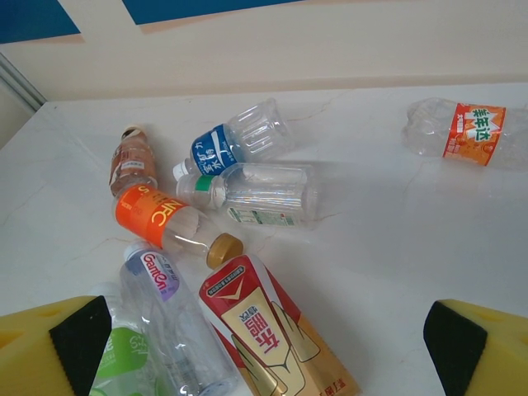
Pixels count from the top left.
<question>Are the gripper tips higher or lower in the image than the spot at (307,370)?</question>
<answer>Higher.</answer>
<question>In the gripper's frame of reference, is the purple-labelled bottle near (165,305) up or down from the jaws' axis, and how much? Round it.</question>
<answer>Down: 14 cm.</answer>
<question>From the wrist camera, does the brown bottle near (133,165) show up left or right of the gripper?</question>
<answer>Left.</answer>
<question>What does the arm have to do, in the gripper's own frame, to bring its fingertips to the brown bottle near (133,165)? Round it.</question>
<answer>Left: 17 cm / down: 7 cm / forward: 31 cm.</answer>
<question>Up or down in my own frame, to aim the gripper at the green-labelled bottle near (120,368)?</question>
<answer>Down.</answer>
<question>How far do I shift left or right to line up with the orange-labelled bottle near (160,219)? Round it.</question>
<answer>Left: 11 cm.</answer>
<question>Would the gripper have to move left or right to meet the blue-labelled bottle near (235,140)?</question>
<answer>Left.</answer>
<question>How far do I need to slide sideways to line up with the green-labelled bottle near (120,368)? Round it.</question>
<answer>Left: 12 cm.</answer>
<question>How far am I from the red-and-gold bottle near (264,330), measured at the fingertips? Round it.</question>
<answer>16 cm.</answer>
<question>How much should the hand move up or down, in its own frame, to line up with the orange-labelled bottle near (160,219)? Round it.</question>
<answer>Down: 10 cm.</answer>
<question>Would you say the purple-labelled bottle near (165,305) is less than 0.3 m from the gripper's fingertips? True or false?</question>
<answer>True.</answer>
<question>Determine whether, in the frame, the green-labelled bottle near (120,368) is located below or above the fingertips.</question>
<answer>Below.</answer>
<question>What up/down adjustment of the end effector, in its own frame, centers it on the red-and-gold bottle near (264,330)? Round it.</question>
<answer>Down: 12 cm.</answer>
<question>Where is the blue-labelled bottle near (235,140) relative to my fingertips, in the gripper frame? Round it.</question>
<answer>Left: 4 cm / down: 4 cm / forward: 31 cm.</answer>
